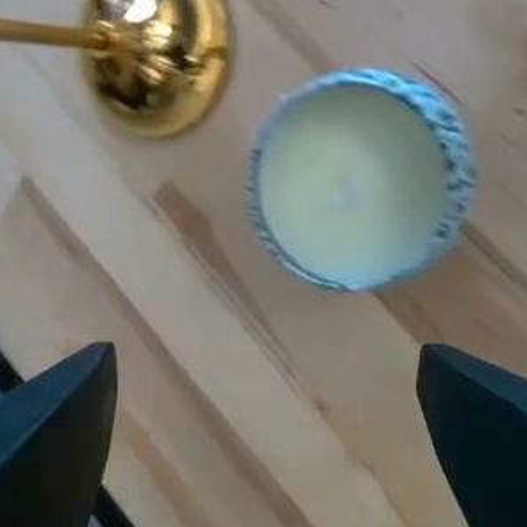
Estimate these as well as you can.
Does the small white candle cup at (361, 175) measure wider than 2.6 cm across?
yes

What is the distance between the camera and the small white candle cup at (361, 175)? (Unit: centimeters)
Looks like 16.3 cm.

